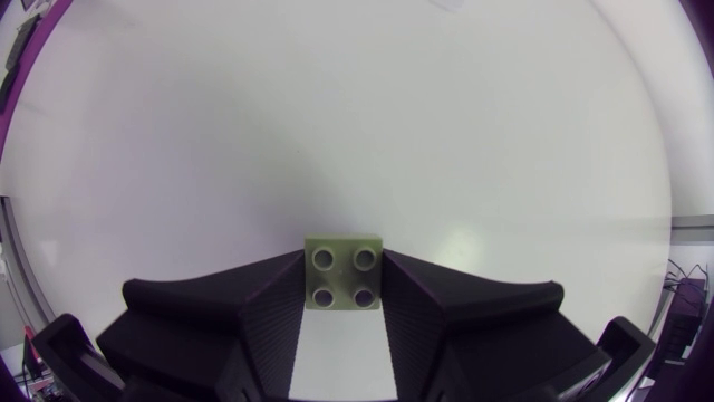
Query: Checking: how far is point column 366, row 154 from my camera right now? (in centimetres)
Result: 13.6 cm.
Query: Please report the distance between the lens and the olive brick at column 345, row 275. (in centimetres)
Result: 9.8 cm.
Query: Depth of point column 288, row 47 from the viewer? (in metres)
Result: 0.139 m.
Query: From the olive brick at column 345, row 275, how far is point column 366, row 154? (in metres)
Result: 0.066 m.
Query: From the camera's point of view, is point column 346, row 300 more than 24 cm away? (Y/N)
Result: N.
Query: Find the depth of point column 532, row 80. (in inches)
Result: 6.0 in.
